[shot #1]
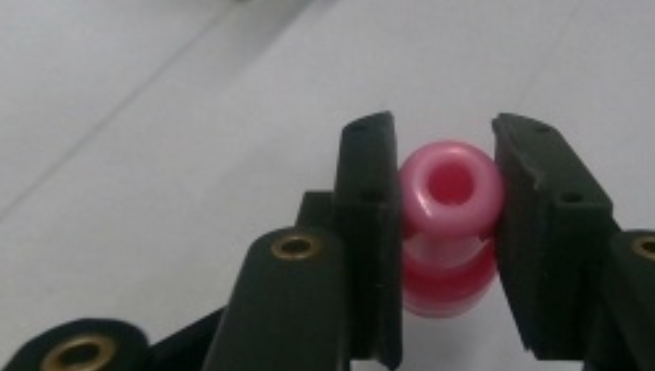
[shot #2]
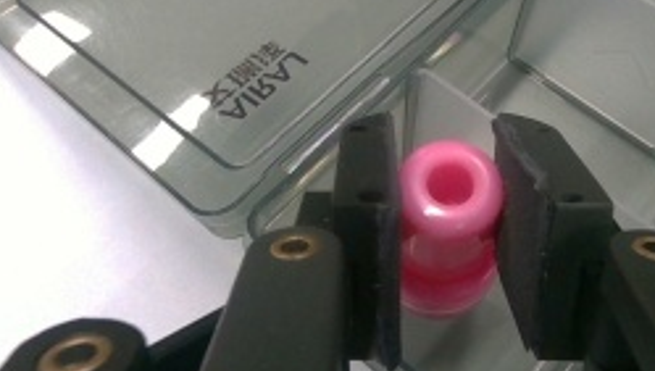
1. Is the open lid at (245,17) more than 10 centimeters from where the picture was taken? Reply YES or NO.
YES.
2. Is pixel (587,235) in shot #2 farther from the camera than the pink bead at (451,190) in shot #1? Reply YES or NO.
NO.
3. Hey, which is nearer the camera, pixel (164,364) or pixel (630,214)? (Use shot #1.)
Pixel (164,364).
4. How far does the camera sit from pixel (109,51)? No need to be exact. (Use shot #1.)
17 centimeters.
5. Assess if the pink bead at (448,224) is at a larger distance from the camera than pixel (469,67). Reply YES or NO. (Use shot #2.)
NO.
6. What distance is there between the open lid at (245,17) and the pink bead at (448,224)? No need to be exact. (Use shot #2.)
11 centimeters.
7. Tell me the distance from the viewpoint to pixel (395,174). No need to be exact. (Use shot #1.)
9 centimeters.
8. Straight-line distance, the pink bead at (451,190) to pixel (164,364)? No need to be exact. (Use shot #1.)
6 centimeters.
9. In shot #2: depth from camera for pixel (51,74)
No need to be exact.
18 centimeters.
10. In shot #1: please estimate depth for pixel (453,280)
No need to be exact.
11 centimeters.
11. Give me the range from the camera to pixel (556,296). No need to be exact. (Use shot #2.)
8 centimeters.
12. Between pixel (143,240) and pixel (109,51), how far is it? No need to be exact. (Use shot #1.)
6 centimeters.
